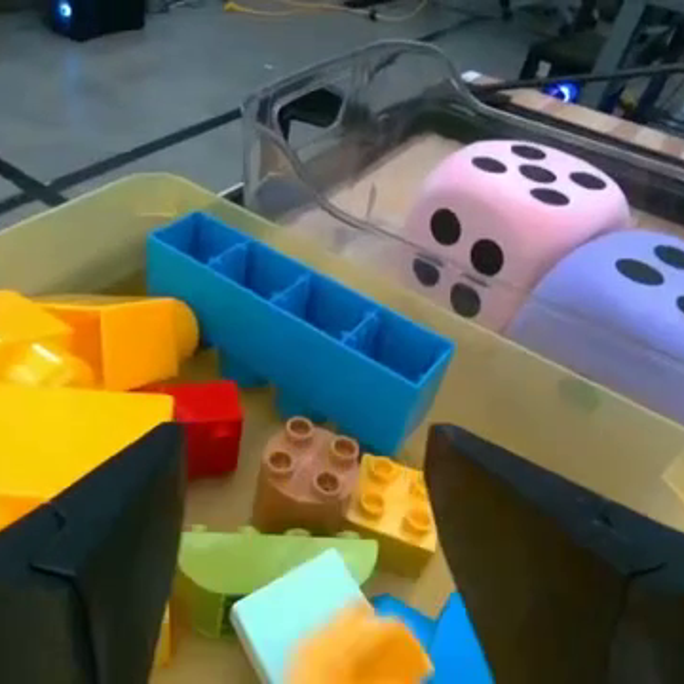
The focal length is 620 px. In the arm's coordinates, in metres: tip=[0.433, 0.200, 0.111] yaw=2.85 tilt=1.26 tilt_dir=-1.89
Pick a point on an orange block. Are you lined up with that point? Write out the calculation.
Orange block: at (361, 645)
Where the gripper would land if lowered vertically: (271, 646)
Error right in the picture ≈ 0.022 m
Error up in the picture ≈ 0.000 m
Picture right, in the arm's axes = (cos(yaw), sin(yaw)) = (cos(2.85), sin(2.85)) = (-0.958, 0.287)
Picture up, in the arm's axes = (-sin(yaw), cos(yaw)) = (-0.287, -0.958)
Move = error right × picture right + error up × picture up = 0.022 × (-0.958, 0.287) + 0.000 × (-0.287, -0.958) = (-0.021, 0.006) m
New position = tip + move = (0.433, 0.200) + (-0.021, 0.006) = (0.412, 0.206) m
Length of the move = √((-0.021)² + 0.006²) = 0.022 m
Lined up (within 0.02 m)? 0.022 ≥ 0.02, so no
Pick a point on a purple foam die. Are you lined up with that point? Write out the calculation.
Purple foam die: at (675, 318)
Where the gripper would land if lowered vertically: (271, 646)
Error right in the picture ≈ 0.134 m
Error up in the picture ≈ 0.094 m
Picture right, in the arm's axes = (cos(yaw), sin(yaw)) = (cos(2.85), sin(2.85)) = (-0.958, 0.287)
Picture up, in the arm's axes = (-sin(yaw), cos(yaw)) = (-0.287, -0.958)
Move = error right × picture right + error up × picture up = 0.134 × (-0.958, 0.287) + 0.094 × (-0.287, -0.958) = (-0.155, -0.052) m
New position = tip + move = (0.433, 0.200) + (-0.155, -0.052) = (0.278, 0.148) m
Length of the move = √((-0.155)² + (-0.052)²) = 0.163 m
Lined up (within 0.02 m)? 0.163 ≥ 0.02, so no
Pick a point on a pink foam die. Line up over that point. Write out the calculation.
Pink foam die: at (523, 215)
Where the gripper would land if lowered vertically: (271, 646)
Error right in the picture ≈ 0.103 m
Error up in the picture ≈ 0.159 m
Picture right, in the arm's axes = (cos(yaw), sin(yaw)) = (cos(2.85), sin(2.85)) = (-0.958, 0.287)
Picture up, in the arm's axes = (-sin(yaw), cos(yaw)) = (-0.287, -0.958)
Move = error right × picture right + error up × picture up = 0.103 × (-0.958, 0.287) + 0.159 × (-0.287, -0.958) = (-0.144, -0.123) m
New position = tip + move = (0.433, 0.200) + (-0.144, -0.123) = (0.289, 0.077) m
Length of the move = √((-0.144)² + (-0.123)²) = 0.189 m
Already lined up (within 0.02 m)? 0.189 ≥ 0.02, so no
